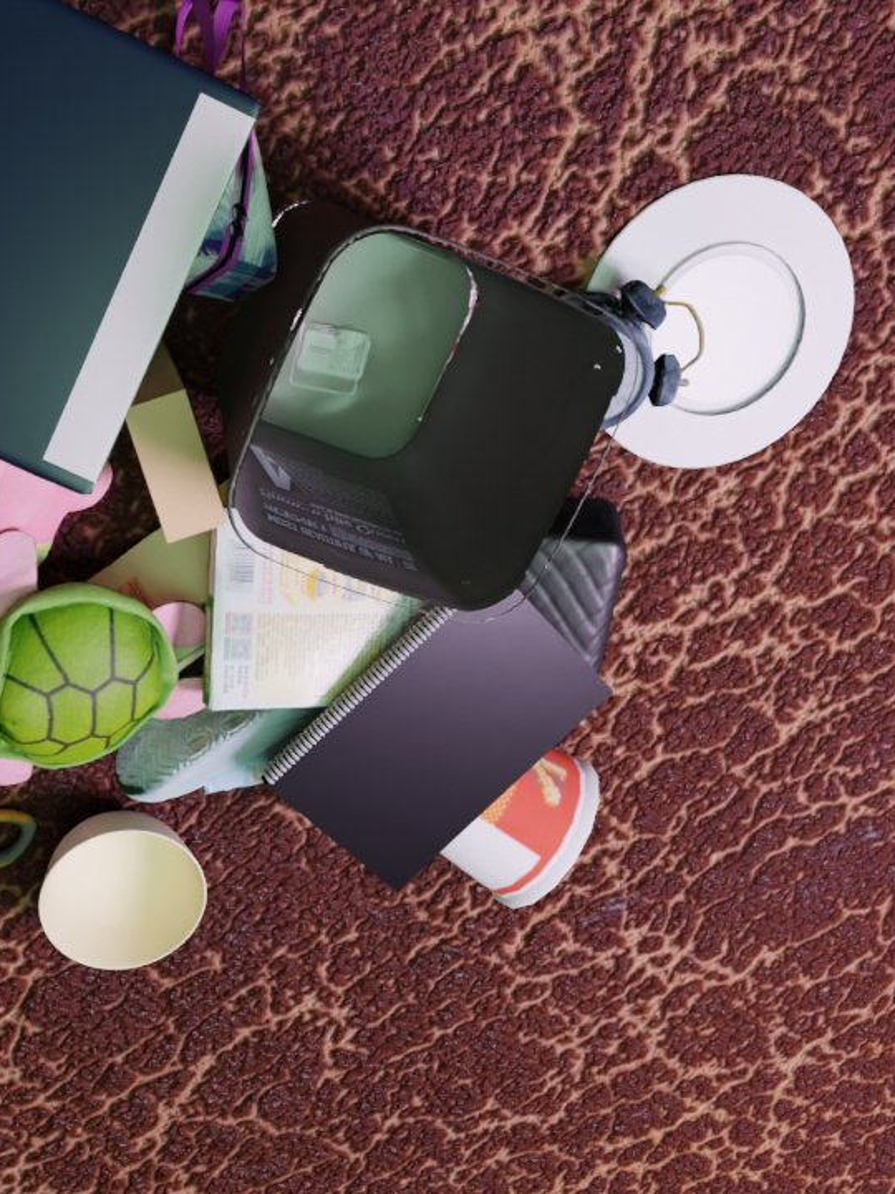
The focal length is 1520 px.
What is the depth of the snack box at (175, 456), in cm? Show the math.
Opposite edges: (157, 349), (216, 527)
True size ≈ 11.7 cm
Size in pixels = sqrt((216 - 157)^2 + (527 - 349)^2) = 188 px
Depth = focal length * true size / size in pixels = 1520 * 11.7 / 188 = 94.6 cm
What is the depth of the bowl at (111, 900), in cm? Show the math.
Opposite edges: (38, 890), (207, 890)
True size ≈ 12.3 cm
Size in pixels = 207 - 38 = 169 px
Depth = focal length * true size / size in pixels = 1520 * 12.3 / 169 = 110.6 cm
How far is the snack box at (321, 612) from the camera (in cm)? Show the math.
Opposite edges: (212, 609), (422, 609)
True size ≈ 13.8 cm
Size in pixels = 422 - 212 = 210 px
Depth = focal length * true size / size in pixels = 1520 * 13.8 / 210 = 99.9 cm
